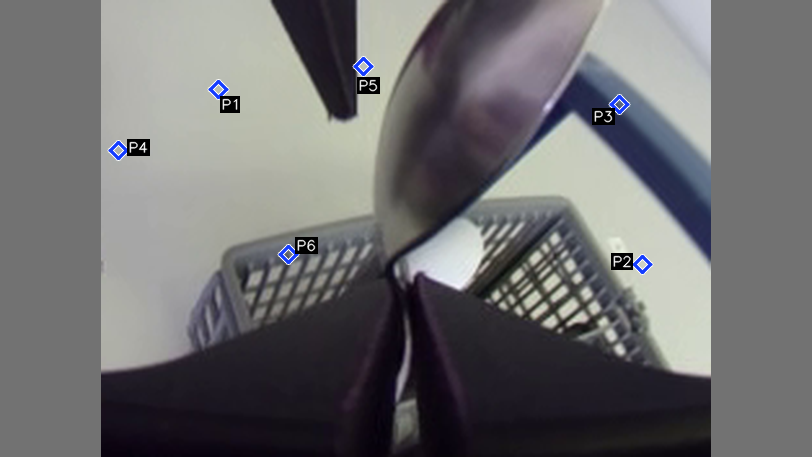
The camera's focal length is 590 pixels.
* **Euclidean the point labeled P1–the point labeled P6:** 20.9 centimetres
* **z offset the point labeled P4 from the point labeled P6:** 10.8 centimetres
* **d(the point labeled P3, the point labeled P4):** 28.3 centimetres
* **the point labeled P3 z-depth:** 12.2 centimetres
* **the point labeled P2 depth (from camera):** 42.9 centimetres
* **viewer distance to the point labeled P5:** 43.5 centimetres
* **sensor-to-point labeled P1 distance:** 36.4 centimetres
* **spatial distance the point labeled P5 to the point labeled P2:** 26.5 centimetres
